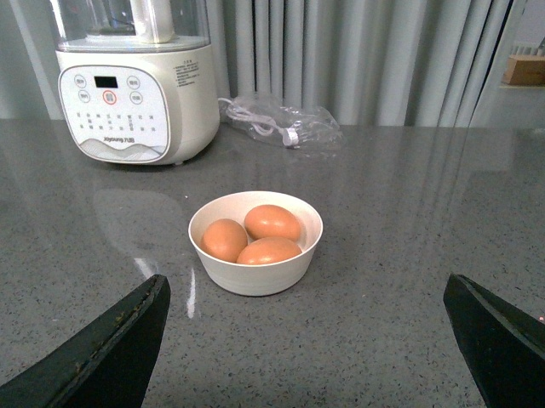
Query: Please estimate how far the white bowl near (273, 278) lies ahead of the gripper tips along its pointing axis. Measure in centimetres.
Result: roughly 13.0 cm
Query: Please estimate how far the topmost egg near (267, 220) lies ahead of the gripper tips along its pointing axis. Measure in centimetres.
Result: roughly 20.1 cm
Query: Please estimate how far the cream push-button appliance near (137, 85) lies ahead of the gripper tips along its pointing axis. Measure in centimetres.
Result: roughly 37.4 cm
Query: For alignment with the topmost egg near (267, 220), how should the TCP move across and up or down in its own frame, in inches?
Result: 0.5 in to the left / 4.1 in down
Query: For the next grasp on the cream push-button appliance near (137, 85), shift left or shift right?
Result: left
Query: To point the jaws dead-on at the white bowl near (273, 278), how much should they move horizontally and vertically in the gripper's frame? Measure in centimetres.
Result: 0.8 cm to the left / 11.4 cm down
